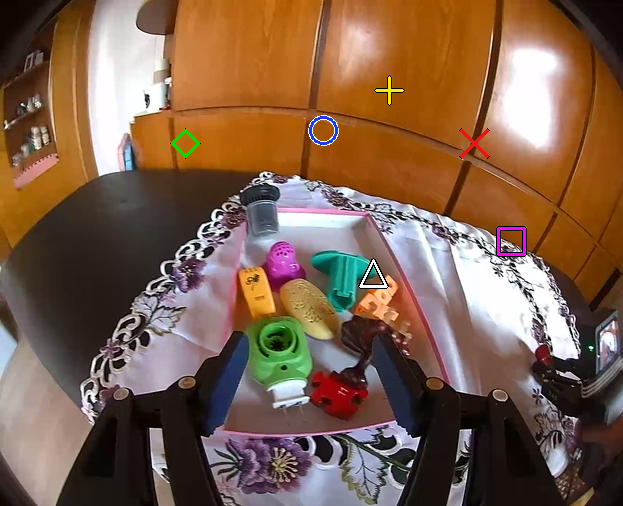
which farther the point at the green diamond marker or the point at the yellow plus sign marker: point at the green diamond marker
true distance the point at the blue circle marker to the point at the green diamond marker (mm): 380
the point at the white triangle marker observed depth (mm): 273
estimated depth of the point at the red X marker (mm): 401
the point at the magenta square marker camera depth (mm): 530
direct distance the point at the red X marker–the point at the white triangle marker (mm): 453
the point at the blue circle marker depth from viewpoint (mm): 470
